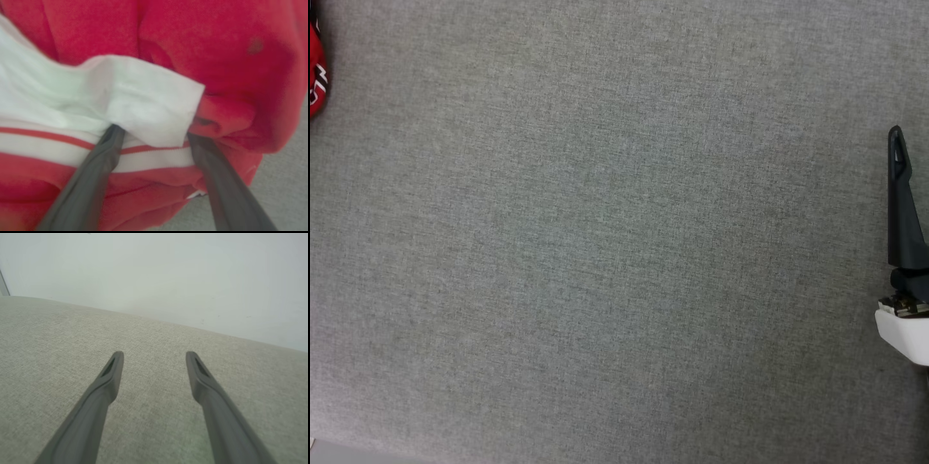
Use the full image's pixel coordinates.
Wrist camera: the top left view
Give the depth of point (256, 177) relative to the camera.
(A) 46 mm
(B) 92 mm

B

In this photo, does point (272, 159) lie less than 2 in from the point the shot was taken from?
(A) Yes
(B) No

B

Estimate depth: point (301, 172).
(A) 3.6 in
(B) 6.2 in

A

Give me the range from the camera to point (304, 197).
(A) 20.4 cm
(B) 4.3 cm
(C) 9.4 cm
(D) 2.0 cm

C

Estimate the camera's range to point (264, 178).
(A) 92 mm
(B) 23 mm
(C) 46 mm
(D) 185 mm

A

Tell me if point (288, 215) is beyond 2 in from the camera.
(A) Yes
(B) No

A

